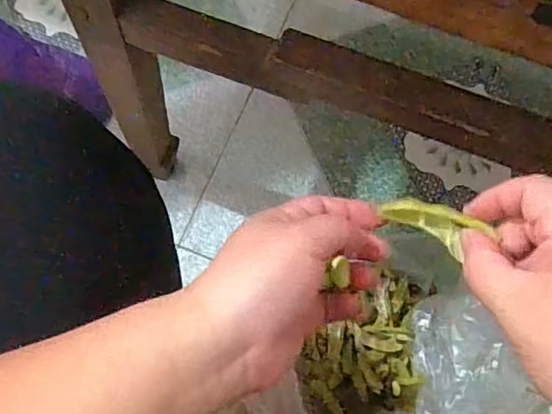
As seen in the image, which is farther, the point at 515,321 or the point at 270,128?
the point at 270,128

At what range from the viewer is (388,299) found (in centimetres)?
67.1

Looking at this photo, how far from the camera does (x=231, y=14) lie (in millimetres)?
846

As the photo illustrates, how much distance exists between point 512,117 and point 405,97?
0.240 ft

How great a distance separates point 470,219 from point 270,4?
630 mm

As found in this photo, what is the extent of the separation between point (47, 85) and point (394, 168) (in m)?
0.452

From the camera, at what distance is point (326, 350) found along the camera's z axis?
0.614 meters

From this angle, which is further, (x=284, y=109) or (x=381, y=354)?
(x=284, y=109)

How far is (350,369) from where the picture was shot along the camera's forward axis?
0.617 meters

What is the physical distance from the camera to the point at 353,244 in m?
0.279

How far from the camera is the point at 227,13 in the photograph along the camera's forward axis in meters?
0.848

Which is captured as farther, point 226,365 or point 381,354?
point 381,354

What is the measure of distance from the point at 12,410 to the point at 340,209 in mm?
184

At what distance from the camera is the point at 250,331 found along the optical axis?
239 mm

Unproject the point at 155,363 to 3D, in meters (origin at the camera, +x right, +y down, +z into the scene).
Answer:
(-0.048, 0.062, 0.224)

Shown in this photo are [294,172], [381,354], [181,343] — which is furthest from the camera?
[294,172]

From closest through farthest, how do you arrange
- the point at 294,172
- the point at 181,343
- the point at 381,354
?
the point at 181,343, the point at 381,354, the point at 294,172

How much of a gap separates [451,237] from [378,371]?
360 millimetres

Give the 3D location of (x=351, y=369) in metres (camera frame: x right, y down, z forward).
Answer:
(0.082, 0.177, 0.617)

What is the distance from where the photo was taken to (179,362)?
0.744ft

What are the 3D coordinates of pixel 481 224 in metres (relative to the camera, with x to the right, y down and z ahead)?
(0.103, 0.009, 0.283)

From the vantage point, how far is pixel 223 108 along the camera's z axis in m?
0.791

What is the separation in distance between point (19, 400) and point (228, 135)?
59.6 centimetres
